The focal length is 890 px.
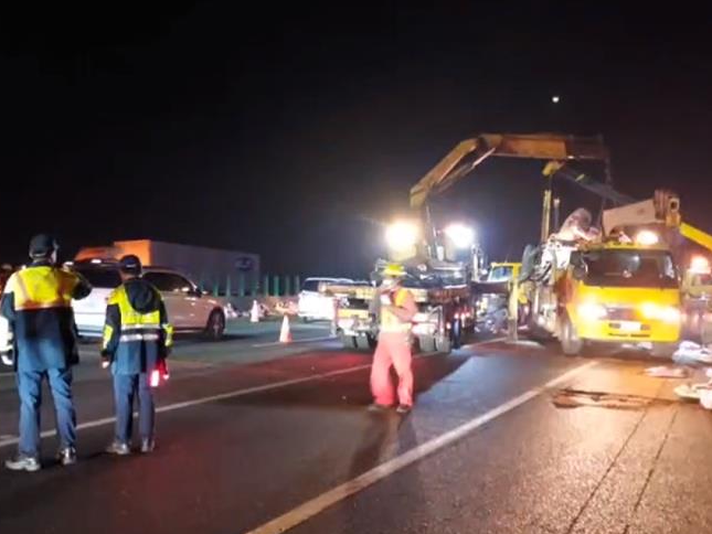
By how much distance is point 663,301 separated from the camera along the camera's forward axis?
17443 mm

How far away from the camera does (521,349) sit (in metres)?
20.3

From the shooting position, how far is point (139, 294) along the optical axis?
7.62m

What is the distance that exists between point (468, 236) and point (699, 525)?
16.9 metres

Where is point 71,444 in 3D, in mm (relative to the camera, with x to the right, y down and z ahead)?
(-2346, 1462, 7187)

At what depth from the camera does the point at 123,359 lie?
7.49 meters

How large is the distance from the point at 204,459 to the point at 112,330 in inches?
53.8

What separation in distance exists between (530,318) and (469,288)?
2.40 m

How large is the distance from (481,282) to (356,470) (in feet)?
51.8

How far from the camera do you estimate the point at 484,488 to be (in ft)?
22.6

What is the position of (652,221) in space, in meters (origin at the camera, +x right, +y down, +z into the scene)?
(6.85, -1.06, 21.35)

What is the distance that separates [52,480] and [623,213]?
18.5 meters

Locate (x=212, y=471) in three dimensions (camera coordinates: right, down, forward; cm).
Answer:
(-116, 166, 714)

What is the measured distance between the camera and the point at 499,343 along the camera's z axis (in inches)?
872

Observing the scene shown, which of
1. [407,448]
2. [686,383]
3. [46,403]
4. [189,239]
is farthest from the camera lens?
[189,239]

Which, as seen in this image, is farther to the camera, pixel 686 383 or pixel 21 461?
pixel 686 383

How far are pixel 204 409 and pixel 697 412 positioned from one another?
5956 mm

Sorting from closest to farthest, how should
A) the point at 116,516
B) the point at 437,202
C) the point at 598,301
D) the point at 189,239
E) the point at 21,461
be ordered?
the point at 116,516, the point at 21,461, the point at 598,301, the point at 437,202, the point at 189,239

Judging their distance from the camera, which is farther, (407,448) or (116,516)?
(407,448)

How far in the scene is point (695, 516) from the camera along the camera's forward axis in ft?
20.7

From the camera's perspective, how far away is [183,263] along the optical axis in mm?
39018

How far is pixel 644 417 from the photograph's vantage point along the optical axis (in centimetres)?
1062

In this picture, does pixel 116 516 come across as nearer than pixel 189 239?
Yes
